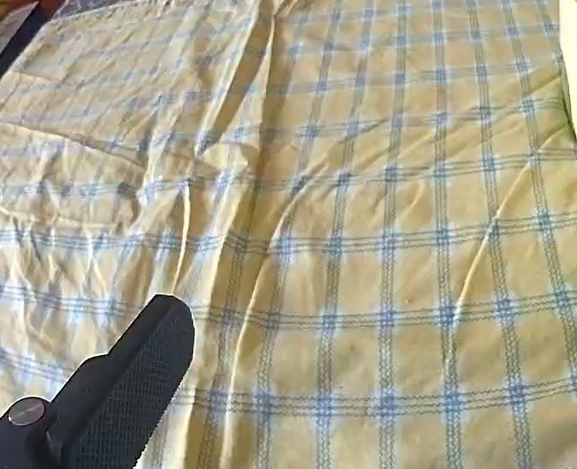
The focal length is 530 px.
Looking at this photo, what's the depth of the point at (483, 231)? [mm]
That's 273 millimetres.

I'm trying to figure out if the point at (101, 250) or the point at (162, 20) is closer to the camera. Which?
The point at (101, 250) is in front.

Determine the distance from the point at (483, 231) to the point at (101, 250). [mm]
roughly 243 millimetres

